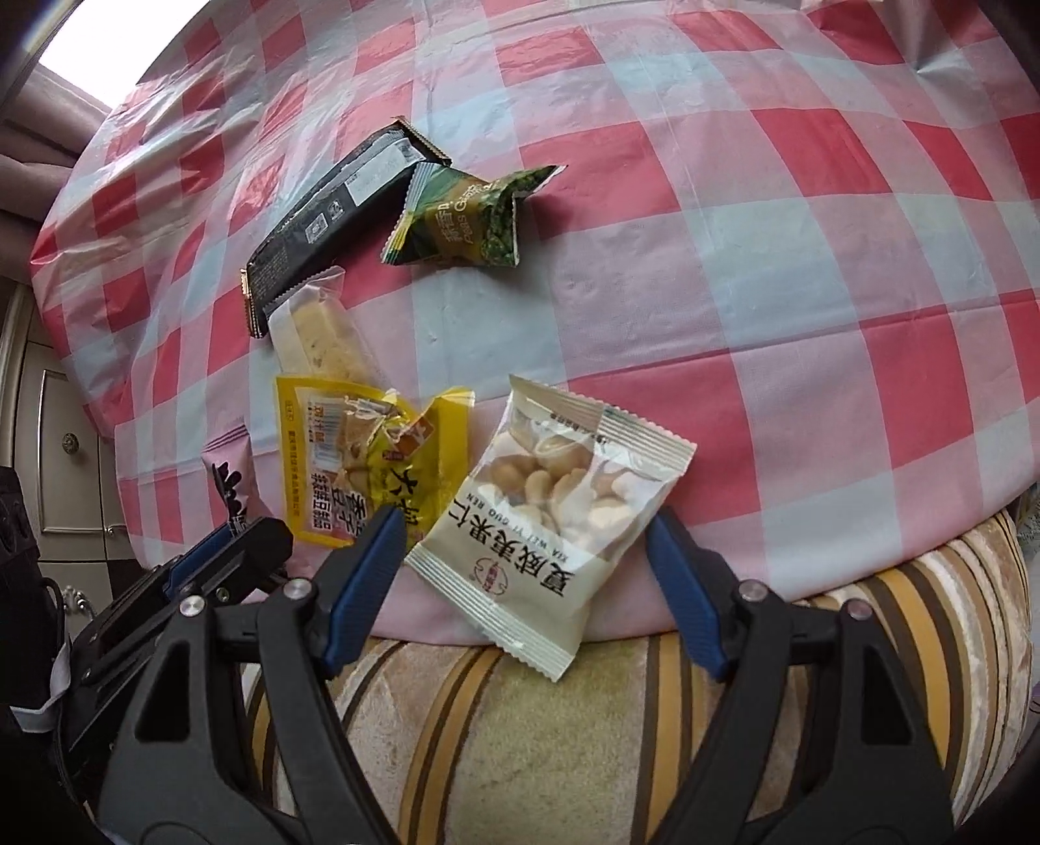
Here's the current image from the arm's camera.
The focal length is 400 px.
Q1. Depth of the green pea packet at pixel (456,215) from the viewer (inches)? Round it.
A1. I'd estimate 5 inches.

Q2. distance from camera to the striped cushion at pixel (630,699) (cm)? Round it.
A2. Maybe 9 centimeters.

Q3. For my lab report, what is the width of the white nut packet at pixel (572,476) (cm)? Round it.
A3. I'd put it at 5 centimeters.

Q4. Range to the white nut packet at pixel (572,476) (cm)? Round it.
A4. 12 centimeters.

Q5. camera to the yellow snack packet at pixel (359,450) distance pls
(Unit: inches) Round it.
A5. 5 inches or so.

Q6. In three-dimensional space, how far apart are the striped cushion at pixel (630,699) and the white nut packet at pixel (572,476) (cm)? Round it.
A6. roughly 7 centimeters

